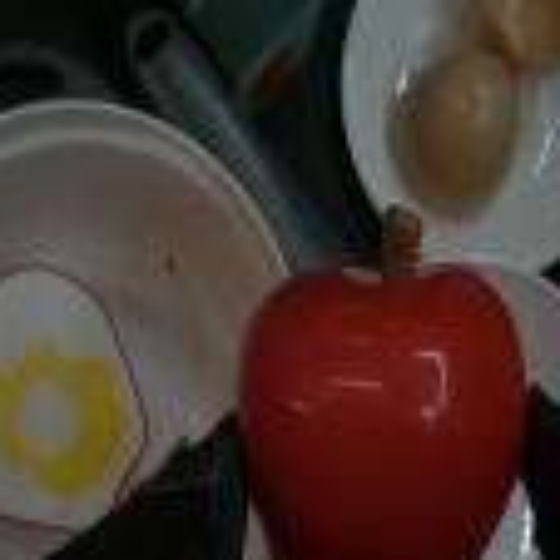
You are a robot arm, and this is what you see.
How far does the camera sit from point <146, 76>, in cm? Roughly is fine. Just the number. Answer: 23
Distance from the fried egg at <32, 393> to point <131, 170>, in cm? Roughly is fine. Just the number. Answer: 5
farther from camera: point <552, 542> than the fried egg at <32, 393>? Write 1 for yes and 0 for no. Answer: 0
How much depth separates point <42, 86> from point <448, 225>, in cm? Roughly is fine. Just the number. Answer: 5
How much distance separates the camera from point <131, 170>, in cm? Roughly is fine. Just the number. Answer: 21
